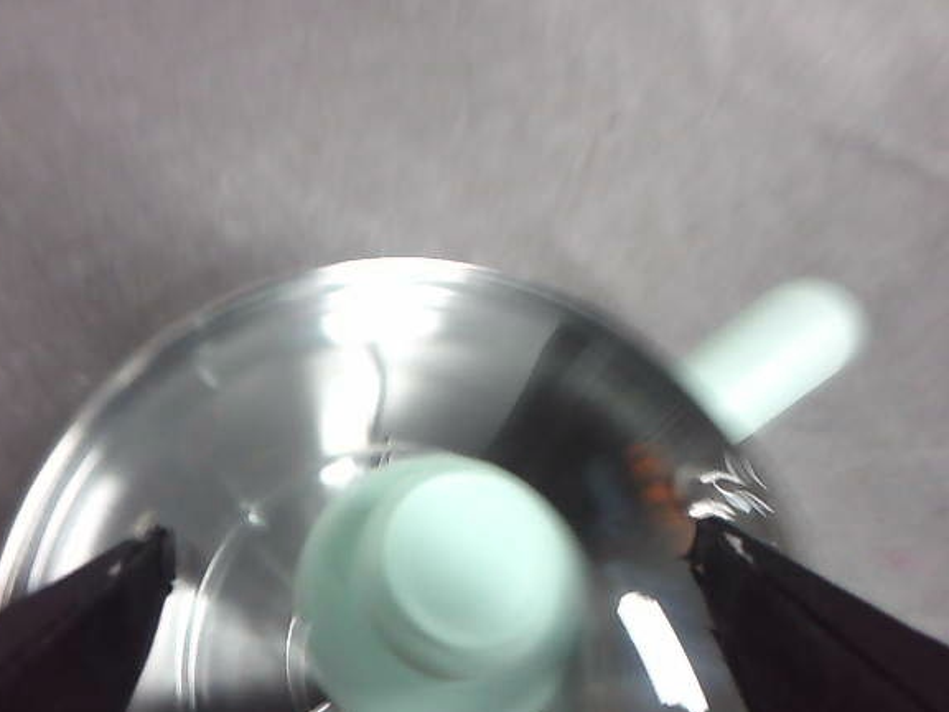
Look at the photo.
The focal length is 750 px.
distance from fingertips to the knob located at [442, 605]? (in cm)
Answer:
Around 1.8 centimetres to the knob located at [442, 605].
